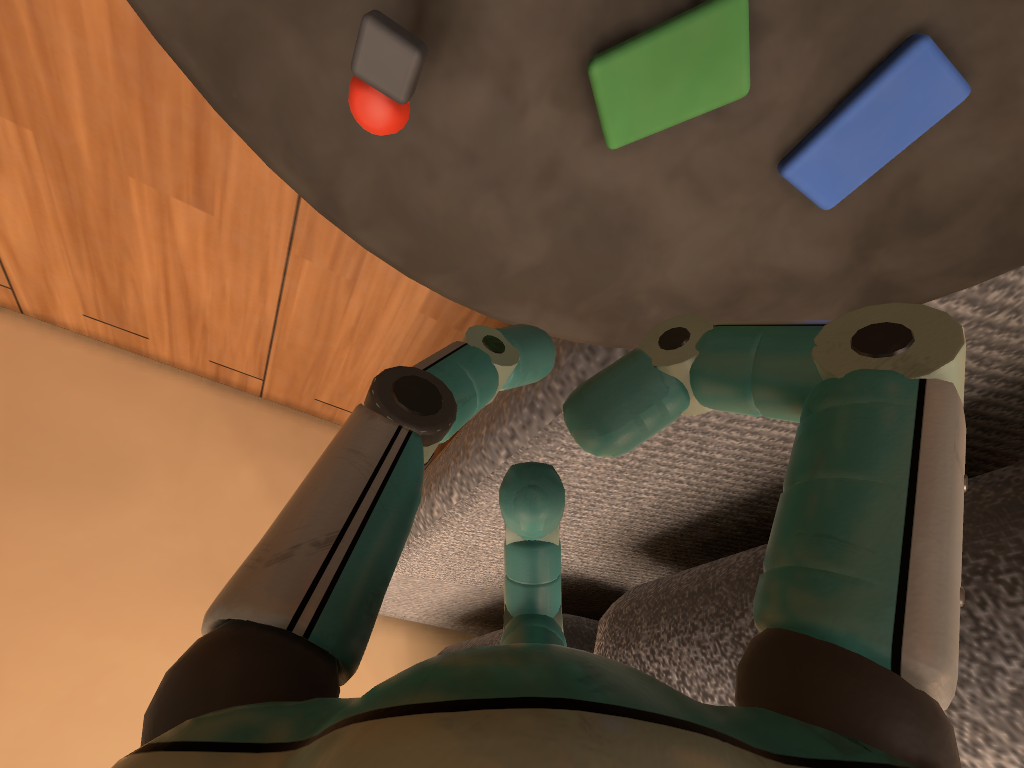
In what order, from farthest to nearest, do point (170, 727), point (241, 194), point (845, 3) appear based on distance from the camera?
point (241, 194), point (845, 3), point (170, 727)

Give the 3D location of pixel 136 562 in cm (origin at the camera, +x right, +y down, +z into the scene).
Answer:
(-74.8, 35.6, 84.7)

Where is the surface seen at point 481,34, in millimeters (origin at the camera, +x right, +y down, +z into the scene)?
(-13, -148, 180)

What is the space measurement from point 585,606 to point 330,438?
795 millimetres

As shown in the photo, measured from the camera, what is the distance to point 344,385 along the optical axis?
3.576ft

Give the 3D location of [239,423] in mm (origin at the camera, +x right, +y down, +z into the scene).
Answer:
(-698, 101, 1089)

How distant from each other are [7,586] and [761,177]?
1.23 m

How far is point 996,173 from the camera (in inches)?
8.07

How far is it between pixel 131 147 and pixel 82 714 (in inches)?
36.88

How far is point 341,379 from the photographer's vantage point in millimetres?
1073

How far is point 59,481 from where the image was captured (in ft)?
2.81

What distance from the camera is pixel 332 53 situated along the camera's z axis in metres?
0.19

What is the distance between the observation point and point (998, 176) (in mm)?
206

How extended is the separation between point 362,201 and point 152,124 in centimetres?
68.7

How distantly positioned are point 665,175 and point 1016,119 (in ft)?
0.49

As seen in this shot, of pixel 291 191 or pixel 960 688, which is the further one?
pixel 291 191

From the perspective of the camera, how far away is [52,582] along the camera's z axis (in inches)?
30.50

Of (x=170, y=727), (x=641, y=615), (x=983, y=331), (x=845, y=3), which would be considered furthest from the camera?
(x=641, y=615)

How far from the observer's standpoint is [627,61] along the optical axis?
17.5cm

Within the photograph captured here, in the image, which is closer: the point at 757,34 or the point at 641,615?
the point at 757,34

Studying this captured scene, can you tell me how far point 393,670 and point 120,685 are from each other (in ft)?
1.60

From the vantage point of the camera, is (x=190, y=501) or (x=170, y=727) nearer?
(x=170, y=727)

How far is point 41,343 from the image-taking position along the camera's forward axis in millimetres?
968
